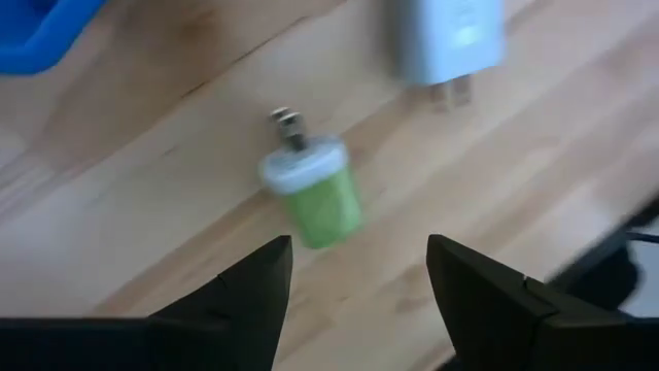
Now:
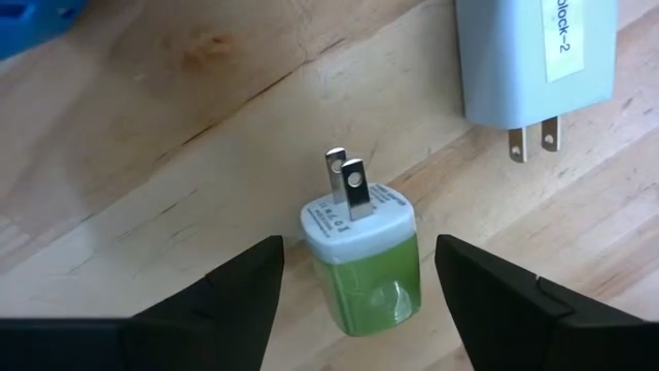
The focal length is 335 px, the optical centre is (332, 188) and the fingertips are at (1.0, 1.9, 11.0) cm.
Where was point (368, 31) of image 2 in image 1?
[324, 11]
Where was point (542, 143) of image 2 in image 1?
[459, 99]
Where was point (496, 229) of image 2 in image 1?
[430, 172]
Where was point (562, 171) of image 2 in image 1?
[477, 124]
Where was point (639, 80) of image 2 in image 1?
[528, 53]
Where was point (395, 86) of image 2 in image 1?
[346, 53]
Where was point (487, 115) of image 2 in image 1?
[413, 74]
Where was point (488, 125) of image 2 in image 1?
[415, 82]
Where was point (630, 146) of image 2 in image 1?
[529, 105]
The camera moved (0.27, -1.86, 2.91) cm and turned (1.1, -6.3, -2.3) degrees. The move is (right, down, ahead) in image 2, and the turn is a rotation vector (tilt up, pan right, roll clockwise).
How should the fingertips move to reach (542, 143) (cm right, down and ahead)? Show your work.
Match in image 1: (459, 99)
Lens distortion: small
With the camera's turn undone = (459, 99) rotated by (-1.1, 6.3, 2.3) degrees = (506, 108)
Parallax in x = 506 − 542 = -36 px
Pixels from centre = 506 − 332 = 174 px
Depth = (focal length × move right − pixels from centre × move ahead) / parallax = (335 × 0.27 − 174 × 2.91) / (-36) = (90.45 − 506.34) / (-36) = -415.89 / (-36) = 11.6 cm
Right of the camera = (x − centre x) × depth / focal length = (542 − 332) × 11.6 / 335 = 7.3 cm
Down from the camera = (y − centre y) × depth / focal length = (143 − 188) × 11.6 / 335 = -1.6 cm
Offset = (right, down, depth) − fingertips = (7.3, -1.6, 11.6) − (1.0, 1.9, 11.0) = (6.3, -3.5, 0.6) cm
Between the fingers? no
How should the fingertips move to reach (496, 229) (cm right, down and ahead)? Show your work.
Match in image 1: (430, 172)
Lens distortion: small
With the camera's turn undone = (430, 172) rotated by (-1.1, 6.3, 2.3) degrees = (472, 183)
Parallax in y = 183 − 229 = -46 px
Pixels from centre = 183 − 188 = -5 px
Depth = (focal length × move down − pixels from centre × move ahead) / parallax = (335 × (-1.86) − (-5) × 2.91) / (-46) = (-623.1 − (-14.55)) / (-46) = -608.55 / (-46) = 13.2 cm
Right of the camera = (x − centre x) × depth / focal length = (496 − 332) × 13.2 / 335 = 6.5 cm
Down from the camera = (y − centre y) × depth / focal length = (229 − 188) × 13.2 / 335 = 1.6 cm
Offset = (right, down, depth) − fingertips = (6.5, 1.6, 13.2) − (1.0, 1.9, 11.0) = (5.5, -0.3, 2.2) cm
Between the fingers? no
